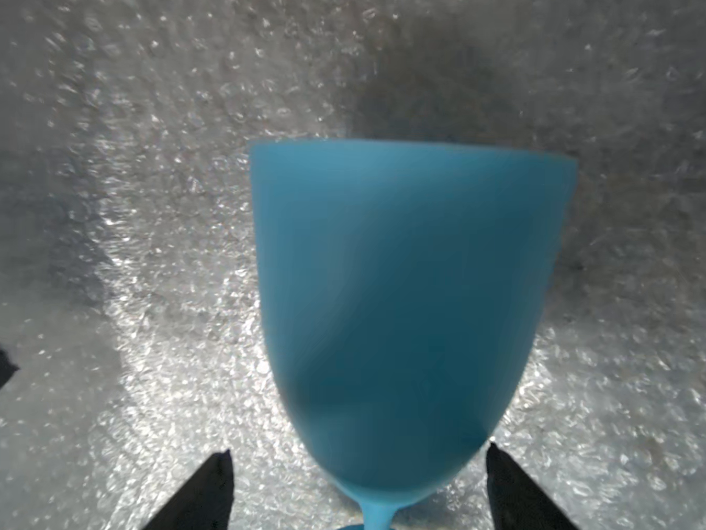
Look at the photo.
Prompt: Is the distance from the camera to point x=702, y=120 smaller than the distance from the camera to point x=167, y=394? (yes/no)
Response: Yes.

Prompt: From the camera's point of view, is point x=47, y=6 or point x=691, y=501 farther away?
Response: Point x=47, y=6.

Prompt: What's the distance to point x=113, y=17 from the camera position?
Response: 6.6 in.

